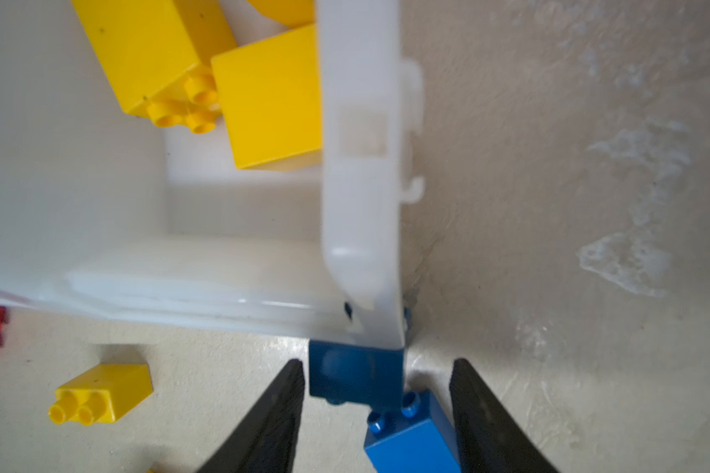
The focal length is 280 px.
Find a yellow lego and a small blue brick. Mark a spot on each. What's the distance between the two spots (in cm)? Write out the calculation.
Yellow lego: at (96, 398), depth ≈ 13.1 cm
Small blue brick: at (414, 444), depth ≈ 11.2 cm
Offset in the image plane ≈ 14.5 cm
Depth offset = 13.1 − 11.2 = 1.9 cm
Distance = √(offset in the image plane² + depth offset²) = √(14.5² + 1.9²) = 14.6 cm
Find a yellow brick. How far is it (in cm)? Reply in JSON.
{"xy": [266, 74], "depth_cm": 8.3}
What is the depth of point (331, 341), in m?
0.09
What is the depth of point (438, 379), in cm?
12.3
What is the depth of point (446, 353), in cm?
12.1
